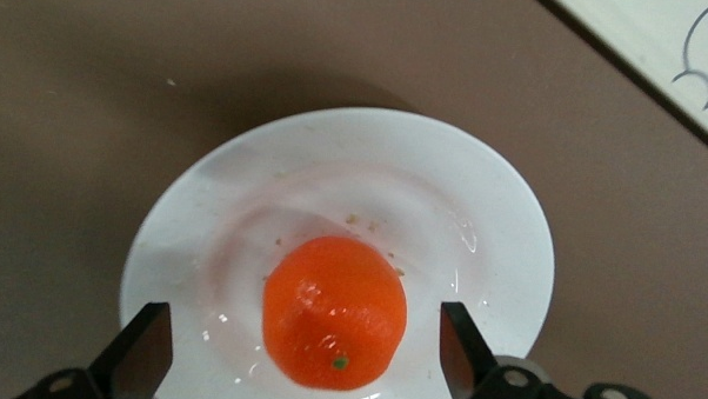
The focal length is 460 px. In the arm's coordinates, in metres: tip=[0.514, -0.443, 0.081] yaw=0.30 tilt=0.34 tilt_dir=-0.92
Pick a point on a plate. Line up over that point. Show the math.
Plate: pixel (192, 193)
Going straight down, the gripper lands at: (296, 201)
Offset right in the picture ≈ -0.048 m
Offset up in the picture ≈ 0.016 m
Picture right, in the arm's axes = (cos(yaw), sin(yaw)) = (cos(0.30), sin(0.30)) = (0.955, 0.296)
Picture up, in the arm's axes = (-sin(yaw), cos(yaw)) = (-0.296, 0.955)
Move = offset right * picture right + offset up * picture up = -0.048 * (0.955, 0.296) + 0.016 * (-0.296, 0.955) = (-0.051, 0.001) m
Goal = tip + move = (0.514, -0.443) + (-0.051, 0.001) = (0.463, -0.442) m
Distance to move = sqrt((-0.051)^2 + 0.001^2) = 0.051 m
Lined up to begin with (within 0.02 m)? 0.051 >= 0.02, so no
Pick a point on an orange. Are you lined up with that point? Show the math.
Orange: pixel (334, 312)
Going straight down, the gripper lands at: (296, 201)
Offset right in the picture ≈ 0.012 m
Offset up in the picture ≈ -0.023 m
Picture right, in the arm's axes = (cos(yaw), sin(yaw)) = (cos(0.30), sin(0.30)) = (0.955, 0.296)
Picture up, in the arm's axes = (-sin(yaw), cos(yaw)) = (-0.296, 0.955)
Move = offset right * picture right + offset up * picture up = 0.012 * (0.955, 0.296) + (-0.023) * (-0.296, 0.955) = (0.018, -0.018) m
Goal = tip + move = (0.514, -0.443) + (0.018, -0.018) = (0.532, -0.461) m
Distance to move = sqrt(0.018^2 + (-0.018)^2) = 0.025 m
Lined up (within 0.02 m)? 0.025 >= 0.02, so no
